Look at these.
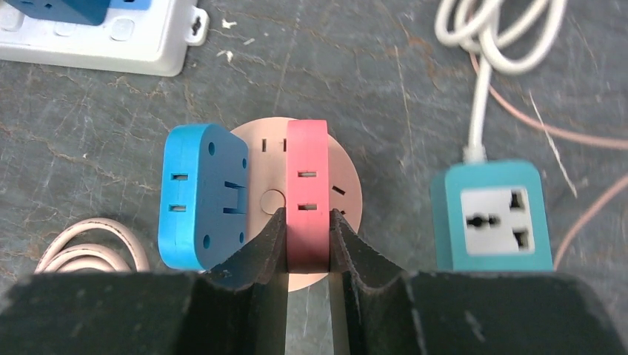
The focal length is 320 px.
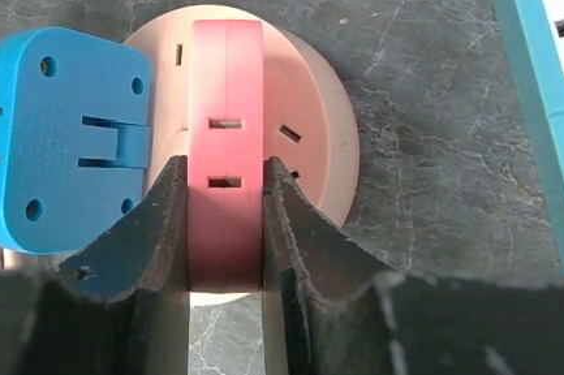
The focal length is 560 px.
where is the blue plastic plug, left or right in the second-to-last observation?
left

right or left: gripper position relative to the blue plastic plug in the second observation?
right

